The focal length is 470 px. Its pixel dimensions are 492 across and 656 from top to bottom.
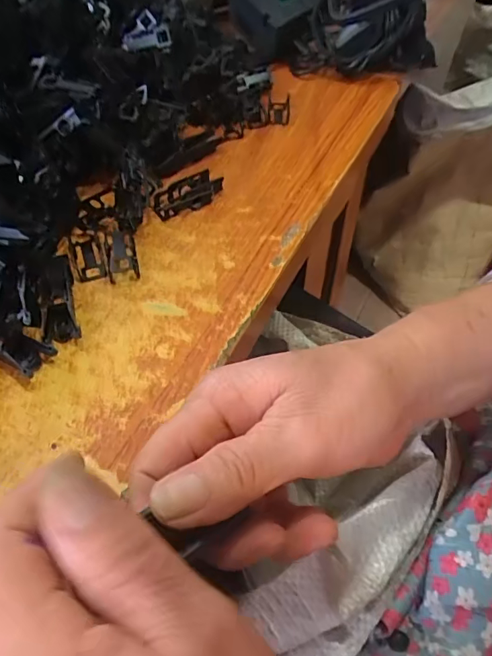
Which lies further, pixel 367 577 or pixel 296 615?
pixel 367 577

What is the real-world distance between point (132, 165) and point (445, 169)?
28.94 inches

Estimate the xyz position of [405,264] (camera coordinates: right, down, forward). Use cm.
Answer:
(34.0, -13.5, 99.6)

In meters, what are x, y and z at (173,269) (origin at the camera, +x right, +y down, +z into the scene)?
(-0.047, -0.038, 0.302)

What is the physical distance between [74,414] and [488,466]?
283 millimetres

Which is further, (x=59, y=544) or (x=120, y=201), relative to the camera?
(x=120, y=201)

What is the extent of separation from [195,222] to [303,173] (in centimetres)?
9.9

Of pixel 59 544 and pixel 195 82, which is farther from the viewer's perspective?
pixel 195 82

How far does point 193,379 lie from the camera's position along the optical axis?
0.248 meters

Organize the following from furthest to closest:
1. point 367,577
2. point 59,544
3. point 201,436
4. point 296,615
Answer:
point 367,577
point 296,615
point 201,436
point 59,544

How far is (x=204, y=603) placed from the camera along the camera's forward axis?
0.407ft

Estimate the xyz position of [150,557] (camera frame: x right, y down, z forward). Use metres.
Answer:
(-0.026, 0.062, 0.127)

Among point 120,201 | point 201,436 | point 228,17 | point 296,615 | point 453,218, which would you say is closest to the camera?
point 201,436

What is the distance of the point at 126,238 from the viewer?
12.36 inches

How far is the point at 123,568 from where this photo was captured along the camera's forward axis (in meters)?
0.122

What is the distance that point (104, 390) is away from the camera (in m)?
0.245

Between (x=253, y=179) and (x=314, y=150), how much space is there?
0.062m

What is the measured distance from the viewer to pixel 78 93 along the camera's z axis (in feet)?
1.060

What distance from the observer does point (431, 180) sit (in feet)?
2.968

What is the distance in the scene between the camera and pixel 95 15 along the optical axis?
15.27 inches

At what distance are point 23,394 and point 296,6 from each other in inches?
18.41

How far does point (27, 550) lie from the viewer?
0.428 ft

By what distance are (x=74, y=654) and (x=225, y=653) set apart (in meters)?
0.037
